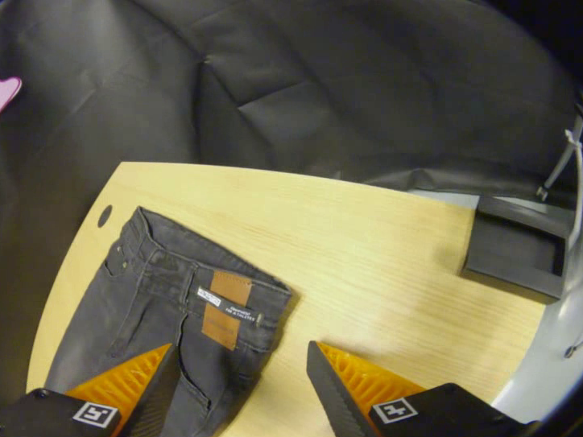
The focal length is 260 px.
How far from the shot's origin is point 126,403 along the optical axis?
0.187ft

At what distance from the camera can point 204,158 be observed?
0.707m

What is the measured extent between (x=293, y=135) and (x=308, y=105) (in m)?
0.147

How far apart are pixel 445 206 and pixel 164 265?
0.915 feet

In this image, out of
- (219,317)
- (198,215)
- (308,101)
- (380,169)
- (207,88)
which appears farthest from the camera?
(380,169)

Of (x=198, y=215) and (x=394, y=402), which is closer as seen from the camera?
(x=394, y=402)

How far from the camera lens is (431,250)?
169mm

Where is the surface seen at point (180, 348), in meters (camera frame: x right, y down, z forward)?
(-0.096, 0.134, 0.191)

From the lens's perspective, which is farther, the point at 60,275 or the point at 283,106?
the point at 283,106

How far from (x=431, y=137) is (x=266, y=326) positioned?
92.9cm

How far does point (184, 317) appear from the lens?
0.209m

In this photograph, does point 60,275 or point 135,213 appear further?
point 60,275

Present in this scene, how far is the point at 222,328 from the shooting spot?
0.184 m

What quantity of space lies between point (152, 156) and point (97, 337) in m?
0.525

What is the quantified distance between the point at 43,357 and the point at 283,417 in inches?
25.74

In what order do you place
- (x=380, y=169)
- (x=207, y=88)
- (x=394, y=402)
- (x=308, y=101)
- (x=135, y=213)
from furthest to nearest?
(x=380, y=169) > (x=308, y=101) > (x=207, y=88) > (x=135, y=213) > (x=394, y=402)

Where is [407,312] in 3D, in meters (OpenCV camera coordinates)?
(0.082, 0.069, 0.154)

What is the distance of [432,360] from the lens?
5.05 inches

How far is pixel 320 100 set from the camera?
0.743 metres

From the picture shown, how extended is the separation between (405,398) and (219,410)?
0.509ft

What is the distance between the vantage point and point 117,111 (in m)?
0.497

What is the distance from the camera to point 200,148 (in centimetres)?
68.5

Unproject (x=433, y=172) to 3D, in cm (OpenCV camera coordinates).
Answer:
(59.1, -22.2, 93.9)
